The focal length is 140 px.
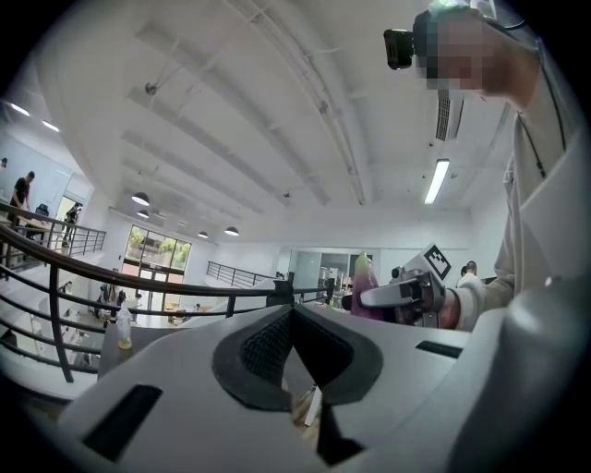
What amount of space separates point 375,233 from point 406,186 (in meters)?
1.331

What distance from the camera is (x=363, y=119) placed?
1553mm

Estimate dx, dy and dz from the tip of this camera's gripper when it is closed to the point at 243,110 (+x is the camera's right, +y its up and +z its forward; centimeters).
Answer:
(-77.4, 200.7, 157.7)

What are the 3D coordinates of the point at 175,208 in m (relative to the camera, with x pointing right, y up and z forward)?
(-5.411, 1.210, 5.316)

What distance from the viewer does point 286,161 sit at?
104.30 inches

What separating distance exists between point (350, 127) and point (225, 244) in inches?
279.43

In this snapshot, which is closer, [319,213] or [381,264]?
[381,264]

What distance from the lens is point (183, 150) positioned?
2.696 meters

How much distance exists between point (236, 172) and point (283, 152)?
1.730 meters

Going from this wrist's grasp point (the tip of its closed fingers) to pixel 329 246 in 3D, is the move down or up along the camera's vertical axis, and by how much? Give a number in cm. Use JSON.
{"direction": "down", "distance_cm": 28.2}

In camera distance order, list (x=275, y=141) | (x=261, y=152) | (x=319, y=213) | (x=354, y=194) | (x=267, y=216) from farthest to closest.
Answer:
1. (x=267, y=216)
2. (x=319, y=213)
3. (x=354, y=194)
4. (x=261, y=152)
5. (x=275, y=141)

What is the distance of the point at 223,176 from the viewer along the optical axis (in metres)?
3.775

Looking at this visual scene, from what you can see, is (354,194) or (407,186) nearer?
(407,186)

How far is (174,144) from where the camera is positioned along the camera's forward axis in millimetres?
2473

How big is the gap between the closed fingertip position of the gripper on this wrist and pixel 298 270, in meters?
5.888

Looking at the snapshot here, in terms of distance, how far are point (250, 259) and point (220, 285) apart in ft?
7.632

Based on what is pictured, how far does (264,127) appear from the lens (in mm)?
2043

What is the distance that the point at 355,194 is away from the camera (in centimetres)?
307.8

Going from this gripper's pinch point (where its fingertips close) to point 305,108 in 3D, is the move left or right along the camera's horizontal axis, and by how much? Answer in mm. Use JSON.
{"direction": "right", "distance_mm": 193}

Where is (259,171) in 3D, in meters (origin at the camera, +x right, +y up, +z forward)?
(-0.851, 1.671, 3.453)

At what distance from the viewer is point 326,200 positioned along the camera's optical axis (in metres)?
4.038

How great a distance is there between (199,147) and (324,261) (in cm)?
542.5

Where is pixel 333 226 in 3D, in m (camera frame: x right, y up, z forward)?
(1.198, 0.214, 3.885)

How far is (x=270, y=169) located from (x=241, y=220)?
3.934 meters

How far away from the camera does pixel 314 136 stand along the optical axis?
2.158 metres

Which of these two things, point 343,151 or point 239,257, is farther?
point 239,257

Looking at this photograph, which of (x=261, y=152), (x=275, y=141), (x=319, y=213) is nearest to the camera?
(x=275, y=141)
